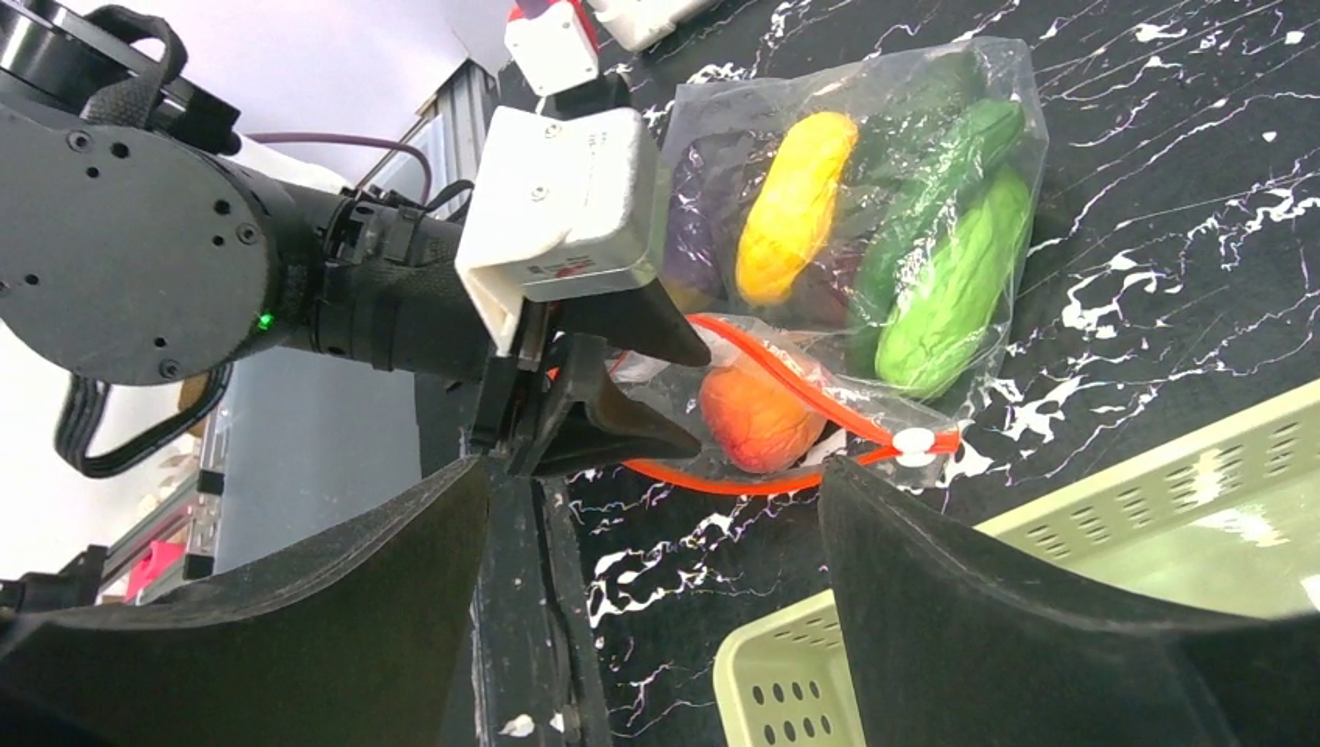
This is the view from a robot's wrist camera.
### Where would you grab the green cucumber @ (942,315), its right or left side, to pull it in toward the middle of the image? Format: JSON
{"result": "left"}

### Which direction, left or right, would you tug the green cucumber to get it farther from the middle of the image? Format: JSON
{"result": "right"}

